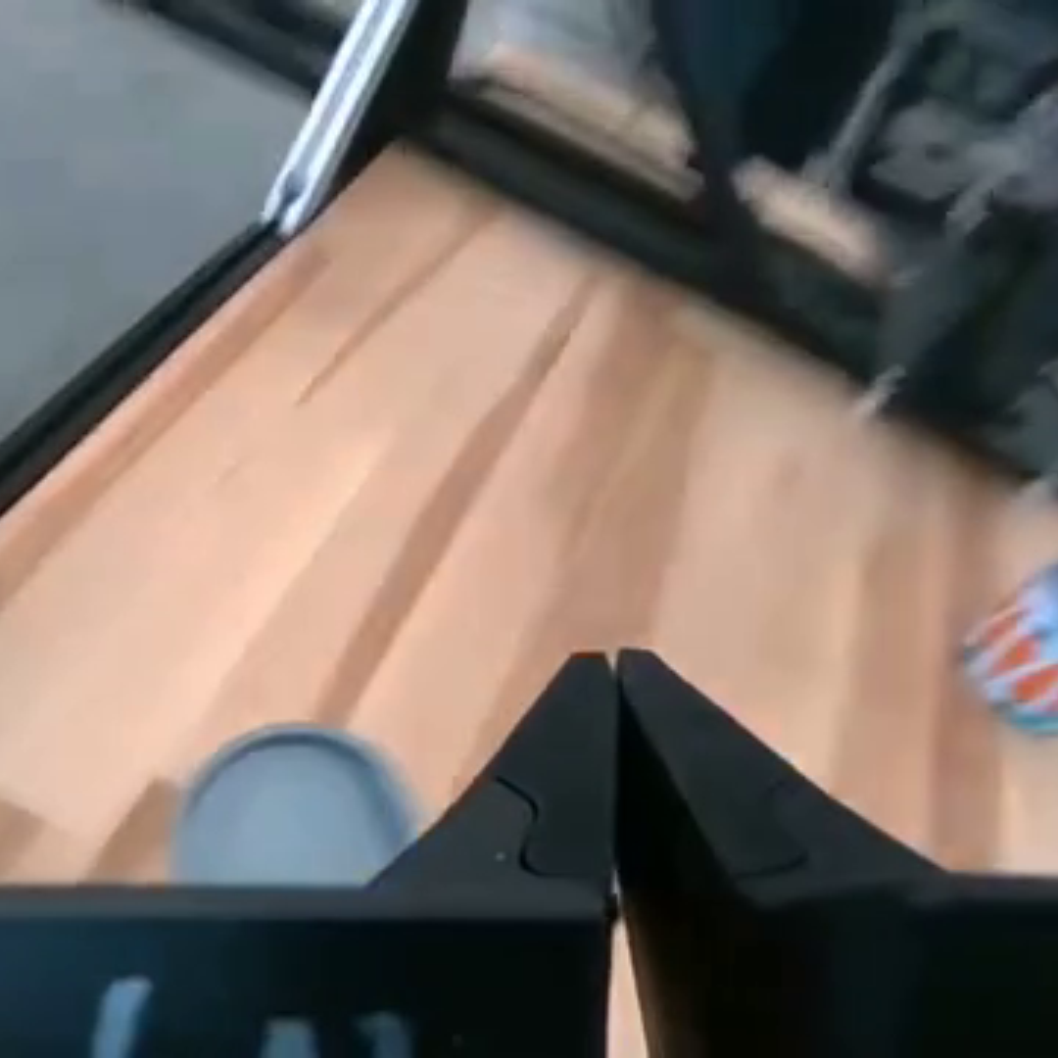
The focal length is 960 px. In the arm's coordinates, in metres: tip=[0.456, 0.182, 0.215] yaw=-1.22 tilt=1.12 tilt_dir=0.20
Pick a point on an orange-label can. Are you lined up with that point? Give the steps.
Orange-label can: at (1050, 653)
Where the gripper would land, going straight down: below the picture
Error right in the picture: about 0.282 m
Error up in the picture: about 0.175 m
Picture right, in the arm's axes = (cos(yaw), sin(yaw)) = (cos(-1.22), sin(-1.22)) = (0.344, -0.939)
Picture up, in the arm's axes = (-sin(yaw), cos(yaw)) = (0.939, 0.344)
Move = error right * picture right + error up * picture up = 0.282 * (0.344, -0.939) + 0.175 * (0.939, 0.344) = (0.261, -0.205) m
Goal = tip + move = (0.456, 0.182) + (0.261, -0.205) = (0.717, -0.023) m
Length of the move = sqrt(0.261^2 + (-0.205)^2) = 0.332 m
Lined up (within 0.02 m)? 0.332 >= 0.02, so no
